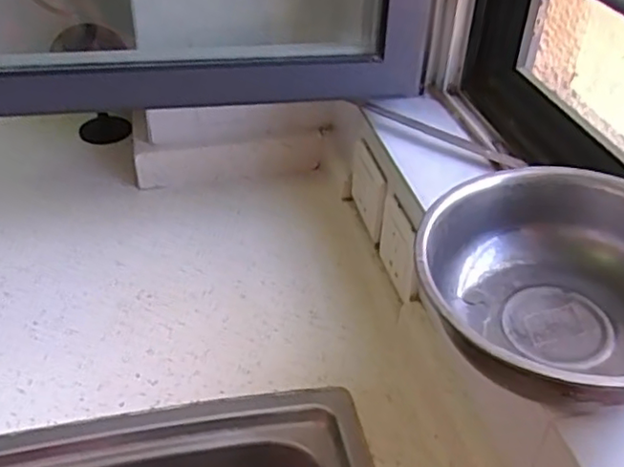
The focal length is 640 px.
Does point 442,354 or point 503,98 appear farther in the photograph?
point 503,98

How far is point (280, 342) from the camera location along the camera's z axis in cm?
62.8

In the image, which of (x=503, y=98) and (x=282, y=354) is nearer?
(x=282, y=354)

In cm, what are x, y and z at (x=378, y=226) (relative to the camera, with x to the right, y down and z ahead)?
(7.2, -0.8, 69.3)

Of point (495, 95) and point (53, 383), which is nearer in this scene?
point (53, 383)

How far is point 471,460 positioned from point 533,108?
0.347 meters

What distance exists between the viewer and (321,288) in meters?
0.681

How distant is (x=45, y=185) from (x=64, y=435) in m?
0.387

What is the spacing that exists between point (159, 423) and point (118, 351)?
0.088 metres

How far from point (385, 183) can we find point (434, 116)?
11.1 cm

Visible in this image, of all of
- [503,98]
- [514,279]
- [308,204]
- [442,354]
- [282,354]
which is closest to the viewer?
[514,279]

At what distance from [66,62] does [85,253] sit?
22.0 cm

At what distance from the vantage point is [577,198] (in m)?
0.490

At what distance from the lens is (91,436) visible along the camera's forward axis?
21.64 inches

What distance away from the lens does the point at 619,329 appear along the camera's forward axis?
45.0 centimetres

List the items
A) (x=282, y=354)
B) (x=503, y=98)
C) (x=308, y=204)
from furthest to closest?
(x=308, y=204), (x=503, y=98), (x=282, y=354)

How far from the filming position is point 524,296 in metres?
0.483

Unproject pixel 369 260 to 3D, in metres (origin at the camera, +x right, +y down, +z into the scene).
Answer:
(0.063, 0.029, 0.706)

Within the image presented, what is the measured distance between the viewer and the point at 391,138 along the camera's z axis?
668 mm

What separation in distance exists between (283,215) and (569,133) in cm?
34.1

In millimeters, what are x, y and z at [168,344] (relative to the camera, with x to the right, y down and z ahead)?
(-137, 105, 622)

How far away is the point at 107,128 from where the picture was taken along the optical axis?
35.81 inches

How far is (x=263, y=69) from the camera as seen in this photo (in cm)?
63.6
